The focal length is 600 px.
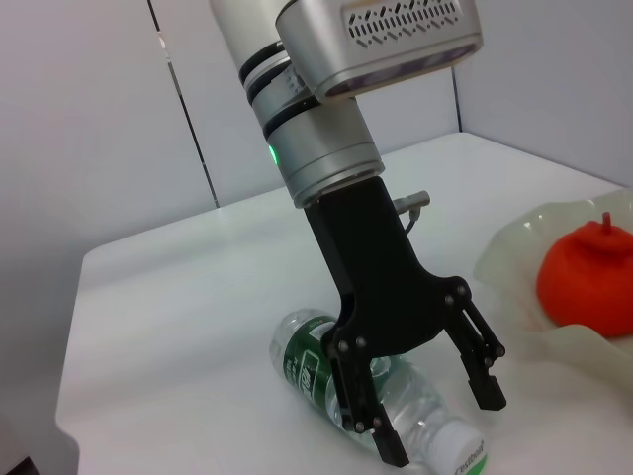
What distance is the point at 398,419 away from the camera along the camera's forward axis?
1.130 feet

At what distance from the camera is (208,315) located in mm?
598

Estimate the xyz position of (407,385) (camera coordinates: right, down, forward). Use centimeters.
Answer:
(5.0, 8.7, 35.5)

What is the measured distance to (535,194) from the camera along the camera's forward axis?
2.223ft

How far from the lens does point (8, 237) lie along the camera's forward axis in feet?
2.666

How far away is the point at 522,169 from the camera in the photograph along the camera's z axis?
0.752 meters

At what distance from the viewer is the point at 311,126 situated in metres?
0.310

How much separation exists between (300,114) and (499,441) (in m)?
0.232

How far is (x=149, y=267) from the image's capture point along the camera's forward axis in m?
0.736

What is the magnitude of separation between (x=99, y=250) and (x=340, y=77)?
65.4 cm

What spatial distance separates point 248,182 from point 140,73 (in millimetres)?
211

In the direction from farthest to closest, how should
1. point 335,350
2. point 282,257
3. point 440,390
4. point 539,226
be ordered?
point 282,257, point 539,226, point 440,390, point 335,350

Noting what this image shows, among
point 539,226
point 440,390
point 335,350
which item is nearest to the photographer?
point 335,350

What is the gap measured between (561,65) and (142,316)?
53.1 centimetres

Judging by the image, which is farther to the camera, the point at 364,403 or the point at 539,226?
the point at 539,226

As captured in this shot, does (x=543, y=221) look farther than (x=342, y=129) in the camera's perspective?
Yes

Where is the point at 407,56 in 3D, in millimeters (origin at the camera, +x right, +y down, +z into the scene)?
(38, -81, 269)

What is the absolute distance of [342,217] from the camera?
0.311m

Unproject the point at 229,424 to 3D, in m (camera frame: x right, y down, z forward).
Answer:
(-0.068, 0.136, 0.442)

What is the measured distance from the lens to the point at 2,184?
785mm

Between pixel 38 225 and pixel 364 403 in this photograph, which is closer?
pixel 364 403

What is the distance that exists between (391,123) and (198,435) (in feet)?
1.999

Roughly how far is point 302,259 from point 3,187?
16.60 inches
